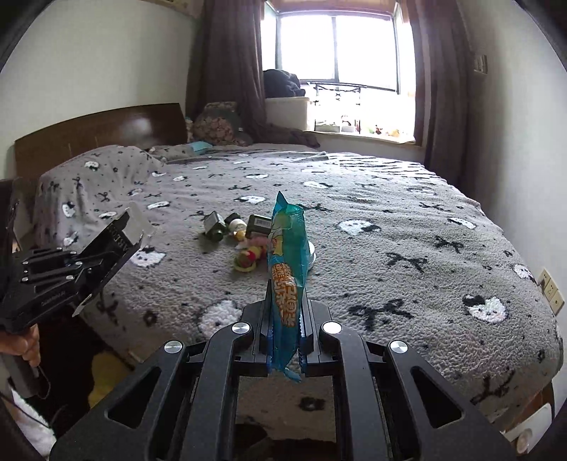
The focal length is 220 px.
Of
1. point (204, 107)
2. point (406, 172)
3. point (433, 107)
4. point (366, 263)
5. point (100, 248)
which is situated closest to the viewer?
point (100, 248)

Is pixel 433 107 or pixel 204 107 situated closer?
pixel 433 107

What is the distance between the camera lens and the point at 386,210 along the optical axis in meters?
0.54

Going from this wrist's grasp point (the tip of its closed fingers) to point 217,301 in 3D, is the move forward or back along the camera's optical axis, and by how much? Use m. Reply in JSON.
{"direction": "forward", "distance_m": 0.147}

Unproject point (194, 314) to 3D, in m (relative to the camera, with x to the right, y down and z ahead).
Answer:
(-0.118, 0.108, 0.260)

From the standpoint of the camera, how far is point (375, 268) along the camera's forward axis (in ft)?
1.07

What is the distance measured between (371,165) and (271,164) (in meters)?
0.53

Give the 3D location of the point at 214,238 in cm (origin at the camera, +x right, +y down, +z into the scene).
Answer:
(-13.1, 1.0, 40.8)

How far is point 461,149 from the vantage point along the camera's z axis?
1185 millimetres

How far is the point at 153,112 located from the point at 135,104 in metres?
0.18

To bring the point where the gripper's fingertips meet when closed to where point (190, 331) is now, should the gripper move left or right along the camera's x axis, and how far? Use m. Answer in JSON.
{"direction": "left", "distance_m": 0.118}

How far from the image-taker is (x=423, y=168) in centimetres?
107.1

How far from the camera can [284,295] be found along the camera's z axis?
86mm

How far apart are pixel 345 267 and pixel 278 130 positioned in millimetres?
1664

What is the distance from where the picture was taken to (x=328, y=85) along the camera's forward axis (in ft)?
5.58

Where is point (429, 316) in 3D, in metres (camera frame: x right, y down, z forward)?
(0.194, 0.111, 0.227)

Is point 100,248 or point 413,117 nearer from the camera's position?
point 100,248

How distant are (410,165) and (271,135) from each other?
44.71 inches

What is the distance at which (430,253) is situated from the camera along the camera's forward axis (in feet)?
1.17

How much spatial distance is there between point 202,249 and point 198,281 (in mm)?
91

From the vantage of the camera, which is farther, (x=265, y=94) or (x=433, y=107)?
(x=265, y=94)

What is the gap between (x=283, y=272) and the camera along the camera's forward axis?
93 millimetres

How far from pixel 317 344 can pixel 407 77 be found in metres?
2.45

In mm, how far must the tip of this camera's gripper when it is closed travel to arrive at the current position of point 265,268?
220

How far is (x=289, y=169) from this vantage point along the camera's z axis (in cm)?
91.1

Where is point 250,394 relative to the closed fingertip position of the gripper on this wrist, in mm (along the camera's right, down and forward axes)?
(-39, 151, 72)

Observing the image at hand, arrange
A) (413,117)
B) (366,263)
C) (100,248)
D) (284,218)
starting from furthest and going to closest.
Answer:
1. (413,117)
2. (366,263)
3. (100,248)
4. (284,218)
